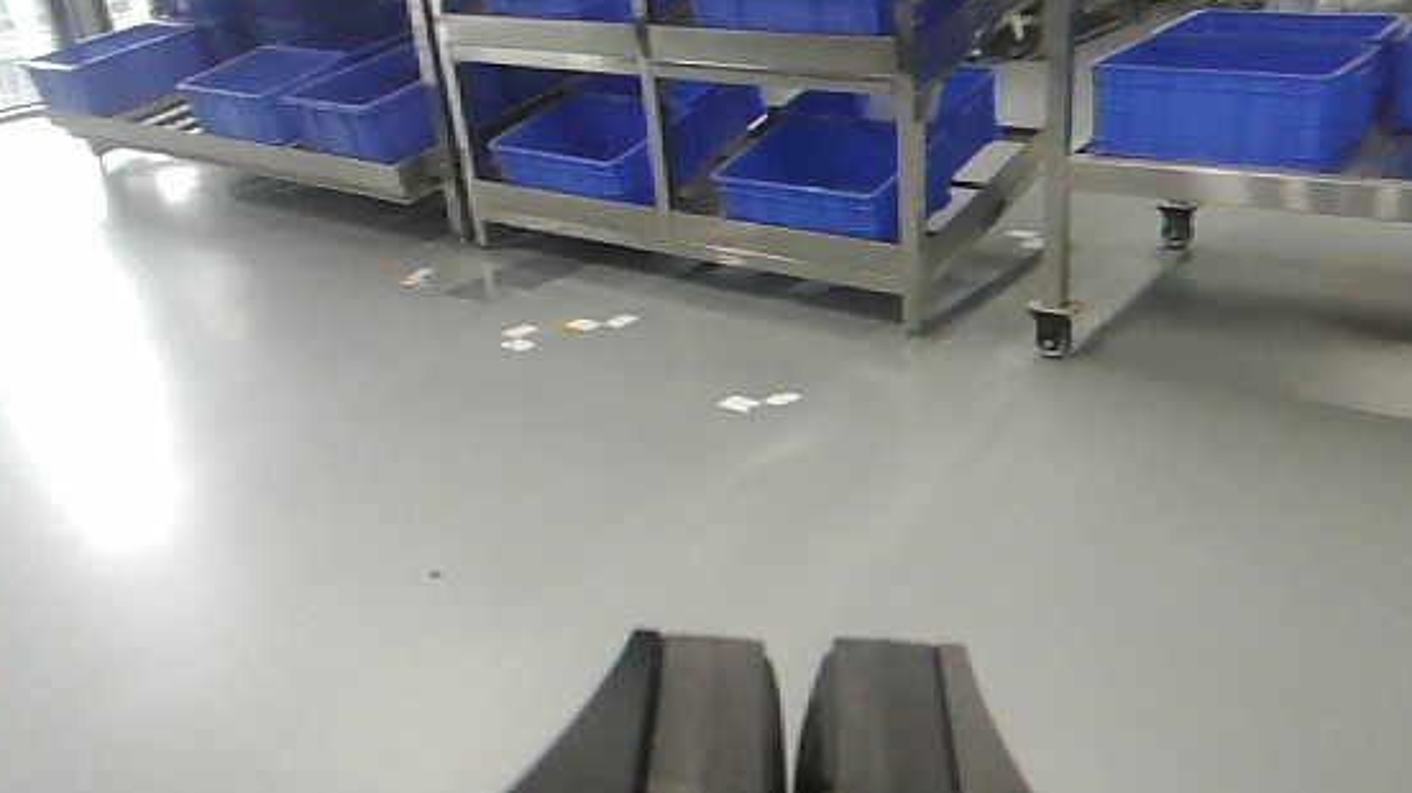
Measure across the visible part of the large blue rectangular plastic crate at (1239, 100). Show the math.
Physical span ≈ 47.1 cm
Endpoints: (1097, 92), (1375, 108)
Apparent span = √((1375 - 1097)² + (108 - 92)²) = 278 px
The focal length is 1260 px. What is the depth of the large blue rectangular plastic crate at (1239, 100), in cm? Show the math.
Depth = focal length × physical span / apparent span = 1260 × 47.1 / 278 = 213.5 cm
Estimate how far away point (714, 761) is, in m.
0.10
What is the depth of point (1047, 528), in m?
1.82
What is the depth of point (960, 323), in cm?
250.3
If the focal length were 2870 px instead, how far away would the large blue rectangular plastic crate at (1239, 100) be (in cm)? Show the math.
Depth = focal length × physical span / apparent span = 2870 × 47.1 / 278 = 486.2 cm
